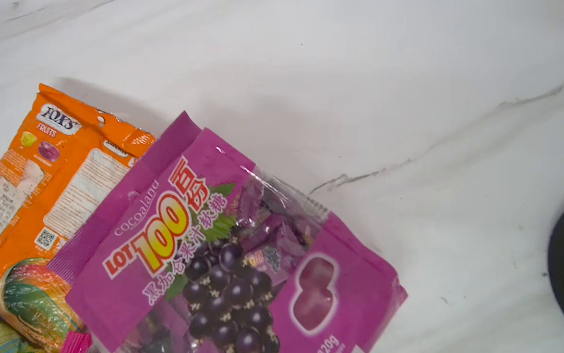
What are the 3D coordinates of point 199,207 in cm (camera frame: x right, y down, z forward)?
(-5.0, 1.7, 18.5)

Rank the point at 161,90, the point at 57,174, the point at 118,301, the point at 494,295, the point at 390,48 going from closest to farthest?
the point at 118,301, the point at 57,174, the point at 494,295, the point at 161,90, the point at 390,48

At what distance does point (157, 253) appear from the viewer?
18.6 centimetres

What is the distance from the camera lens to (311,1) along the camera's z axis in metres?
0.300

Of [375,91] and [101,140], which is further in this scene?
[375,91]

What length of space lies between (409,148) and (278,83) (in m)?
0.114

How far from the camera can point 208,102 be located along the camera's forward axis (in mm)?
267

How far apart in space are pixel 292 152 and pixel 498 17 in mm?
205

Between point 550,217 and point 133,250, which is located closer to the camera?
point 133,250

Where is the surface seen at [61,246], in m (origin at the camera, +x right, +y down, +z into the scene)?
(-0.153, 0.045, 0.202)

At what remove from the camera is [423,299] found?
23.5 cm

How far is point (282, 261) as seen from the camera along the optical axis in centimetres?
18.0

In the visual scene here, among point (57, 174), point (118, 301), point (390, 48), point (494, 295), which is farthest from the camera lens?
point (390, 48)

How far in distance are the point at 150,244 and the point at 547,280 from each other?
0.888 feet

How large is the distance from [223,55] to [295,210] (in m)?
0.159

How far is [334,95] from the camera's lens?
10.85 inches

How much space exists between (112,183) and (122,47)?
12.8cm

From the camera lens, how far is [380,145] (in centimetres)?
26.6

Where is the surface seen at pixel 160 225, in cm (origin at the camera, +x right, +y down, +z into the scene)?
(-7.7, 2.9, 19.1)

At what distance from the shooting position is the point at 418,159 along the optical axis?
0.868 feet

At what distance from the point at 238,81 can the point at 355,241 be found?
0.160 meters

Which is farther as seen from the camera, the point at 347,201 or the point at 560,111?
the point at 560,111

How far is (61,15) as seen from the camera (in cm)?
28.3
